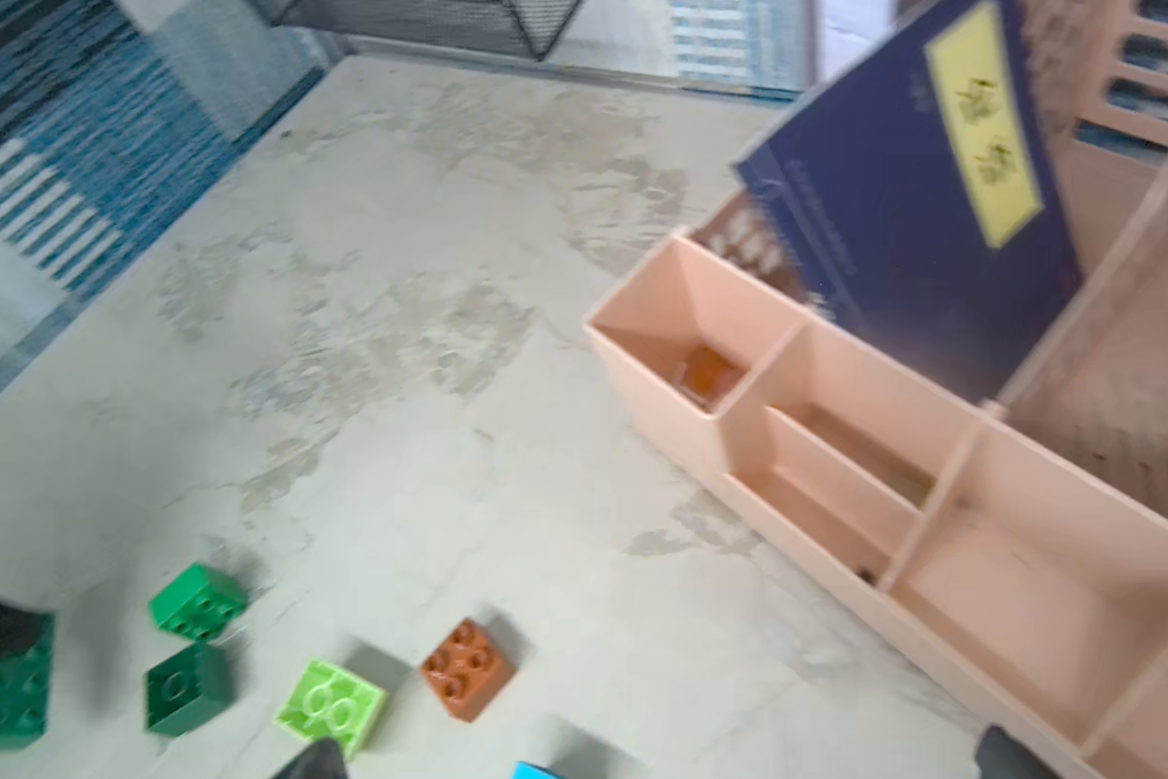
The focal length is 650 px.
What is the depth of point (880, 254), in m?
0.271
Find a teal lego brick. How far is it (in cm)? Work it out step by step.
Pixel: (186, 683)
Endpoints: (167, 660), (205, 722)
Apparent size = √((205 − 167)² + (722 − 660)²) = 73 px
Physical size ≈ 4.0 cm
Distance from the camera = focal length × physical size ÷ apparent size = 650 × 4.0 ÷ 73 = 35.6 cm
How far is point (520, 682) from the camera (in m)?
0.321
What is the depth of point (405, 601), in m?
0.358
